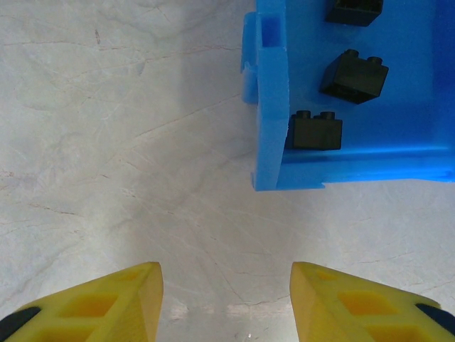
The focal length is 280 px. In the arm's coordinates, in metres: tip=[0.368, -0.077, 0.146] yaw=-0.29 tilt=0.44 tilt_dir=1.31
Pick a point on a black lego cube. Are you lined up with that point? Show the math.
Black lego cube: pixel (354, 80)
Where the gripper would land: (226, 215)
Offset right in the image ≈ 0.082 m
Offset up in the image ≈ 0.092 m
Image right, in the arm's axes = (cos(yaw), sin(yaw)) = (cos(-0.29), sin(-0.29)) = (0.958, -0.286)
Image up, in the arm's axes = (-sin(yaw), cos(yaw)) = (0.286, 0.958)
Move = offset right × image right + offset up × image up = 0.082 × (0.958, -0.286) + 0.092 × (0.286, 0.958) = (0.105, 0.065) m
Goal = tip + move = (0.368, -0.077) + (0.105, 0.065) = (0.473, -0.012) m
Distance to move = √(0.105² + 0.065²) = 0.123 m
Lined up (within 0.02 m)? 0.123 ≥ 0.02, so no
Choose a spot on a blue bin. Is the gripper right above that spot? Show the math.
Blue bin: pixel (399, 135)
Where the gripper would land: (226, 215)
Offset right in the image ≈ 0.130 m
Offset up in the image ≈ 0.061 m
Image right, in the arm's axes = (cos(yaw), sin(yaw)) = (cos(-0.29), sin(-0.29)) = (0.958, -0.286)
Image up, in the arm's axes = (-sin(yaw), cos(yaw)) = (0.286, 0.958)
Move = offset right × image right + offset up × image up = 0.130 × (0.958, -0.286) + 0.061 × (0.286, 0.958) = (0.142, 0.021) m
Goal = tip + move = (0.368, -0.077) + (0.142, 0.021) = (0.510, -0.056) m
Distance to move = √(0.142² + 0.021²) = 0.144 m
Lined up (within 0.02 m)? 0.144 ≥ 0.02, so no
